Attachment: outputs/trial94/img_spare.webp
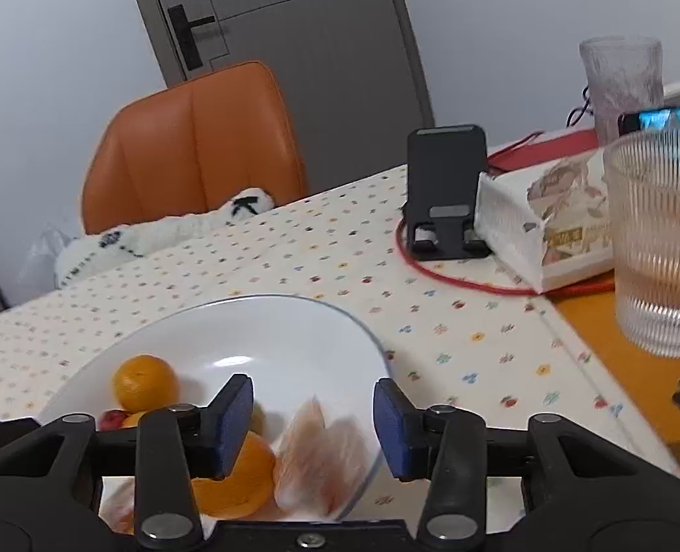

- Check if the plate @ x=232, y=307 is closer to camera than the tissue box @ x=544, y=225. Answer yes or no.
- no
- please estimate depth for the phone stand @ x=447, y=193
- 0.361 meters
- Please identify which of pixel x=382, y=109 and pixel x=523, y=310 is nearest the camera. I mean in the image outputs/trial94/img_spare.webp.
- pixel x=523, y=310
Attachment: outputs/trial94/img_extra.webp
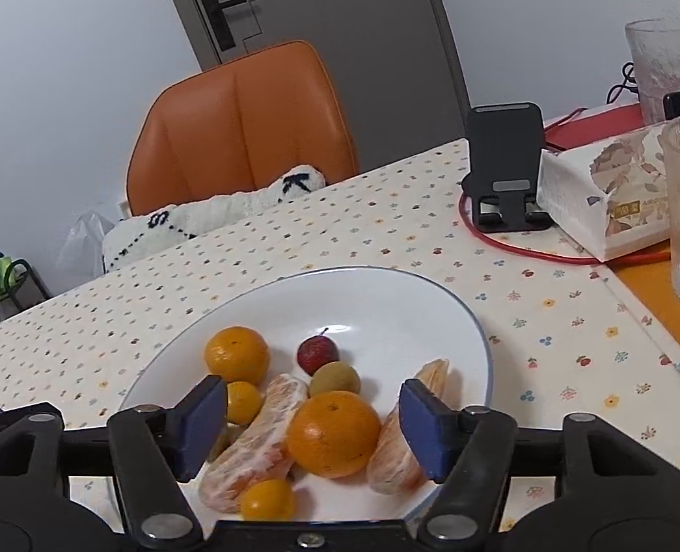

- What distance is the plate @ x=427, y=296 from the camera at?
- 0.266 meters
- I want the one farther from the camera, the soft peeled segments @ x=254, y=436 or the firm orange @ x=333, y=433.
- the soft peeled segments
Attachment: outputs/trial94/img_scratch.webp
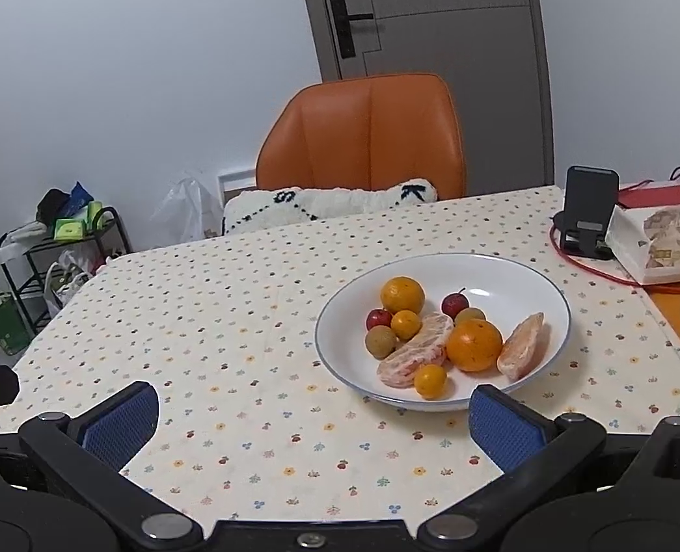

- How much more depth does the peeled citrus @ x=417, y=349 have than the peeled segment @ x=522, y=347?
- 0.049 meters
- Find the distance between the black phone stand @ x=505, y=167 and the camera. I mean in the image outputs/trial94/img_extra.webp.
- 0.368 meters
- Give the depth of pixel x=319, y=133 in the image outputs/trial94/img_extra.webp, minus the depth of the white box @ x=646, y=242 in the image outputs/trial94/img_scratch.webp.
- 0.314 meters
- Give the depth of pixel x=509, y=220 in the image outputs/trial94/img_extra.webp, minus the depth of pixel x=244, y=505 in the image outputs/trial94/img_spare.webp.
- 0.173 meters
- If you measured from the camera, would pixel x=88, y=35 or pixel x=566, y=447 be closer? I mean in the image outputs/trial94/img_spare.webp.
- pixel x=566, y=447
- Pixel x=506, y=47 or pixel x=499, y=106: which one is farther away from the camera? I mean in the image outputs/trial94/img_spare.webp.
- pixel x=499, y=106
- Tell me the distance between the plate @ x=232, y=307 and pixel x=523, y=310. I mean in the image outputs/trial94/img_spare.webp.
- 0.175 meters
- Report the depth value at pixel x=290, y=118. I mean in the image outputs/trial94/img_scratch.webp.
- 1.028 meters
